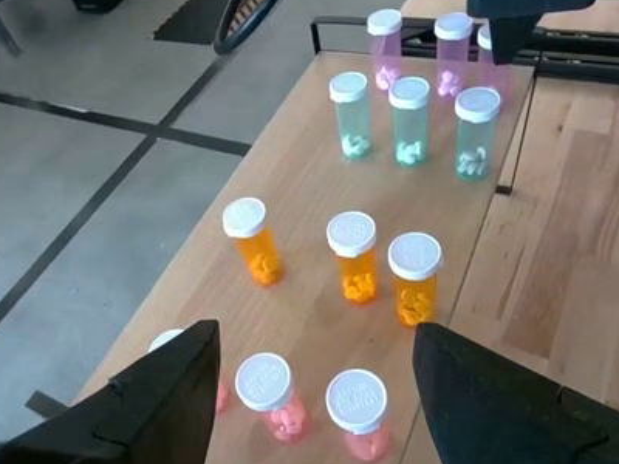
To place the pink bottle at 265,387 at the white cap at 358,392, which direction across the image would it travel, left or right?
=> right
Is the white cap at 358,392 more than 58 mm wide from edge to edge?
=> no
